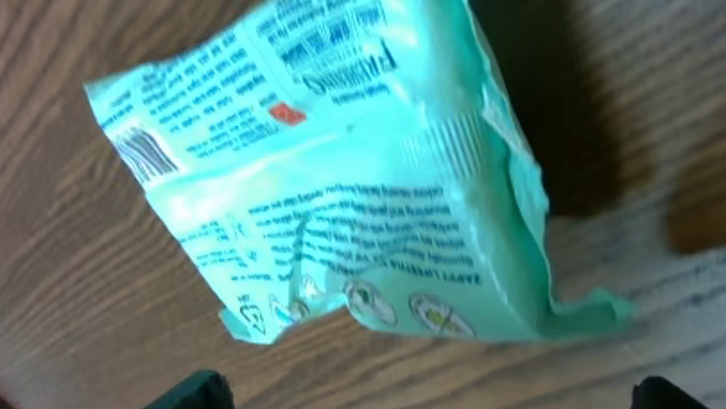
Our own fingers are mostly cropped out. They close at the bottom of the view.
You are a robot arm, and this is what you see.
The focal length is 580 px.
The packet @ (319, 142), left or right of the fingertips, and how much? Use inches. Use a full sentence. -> The sideways correction needed to align the end effector with the packet @ (319, 142) is 0.8 inches left.
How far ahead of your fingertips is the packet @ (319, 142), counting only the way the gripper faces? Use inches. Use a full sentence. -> The axial distance from the jaws to the packet @ (319, 142) is 0.7 inches.
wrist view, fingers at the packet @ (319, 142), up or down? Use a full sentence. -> As shown by the wrist cam, the gripper reaches the packet @ (319, 142) in aim by moving up.
